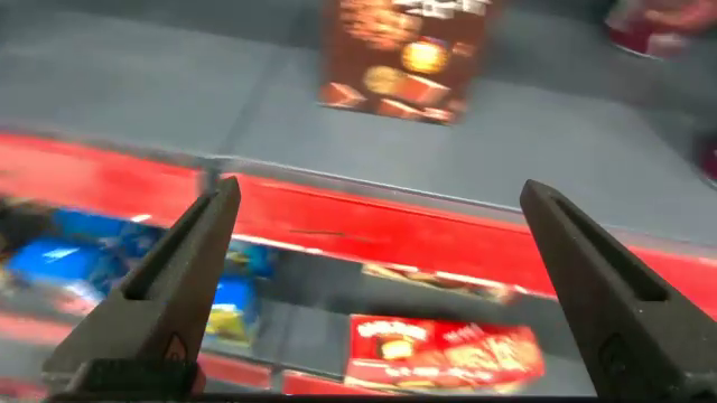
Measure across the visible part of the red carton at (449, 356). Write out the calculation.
Actual size ≈ 23.0 cm
Edge pixels: (349, 350), (544, 363)
Size in the image = √((544 - 349)² + (363 - 350)²) = 195 px
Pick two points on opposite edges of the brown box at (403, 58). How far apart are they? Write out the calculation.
Actual size ≈ 8.9 cm
Edge pixels: (323, 54), (478, 62)
Size in the image = √((478 - 323)² + (62 - 54)²) = 155 px
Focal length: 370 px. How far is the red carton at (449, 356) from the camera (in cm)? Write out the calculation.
Distance = focal length × actual size / size in the image = 370 × 23.0 / 195 = 43.6 cm
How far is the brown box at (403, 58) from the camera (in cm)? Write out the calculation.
Distance = focal length × actual size / size in the image = 370 × 8.9 / 155 = 21.2 cm
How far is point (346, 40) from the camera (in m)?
0.207
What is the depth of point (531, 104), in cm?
26.1
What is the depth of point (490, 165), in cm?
21.9
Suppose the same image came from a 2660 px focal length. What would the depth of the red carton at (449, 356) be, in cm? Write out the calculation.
Distance = focal length × actual size / size in the image = 2660 × 23.0 / 195 = 313.7 cm
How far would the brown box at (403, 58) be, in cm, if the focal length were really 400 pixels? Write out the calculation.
Distance = focal length × actual size / size in the image = 400 × 8.9 / 155 = 23.0 cm
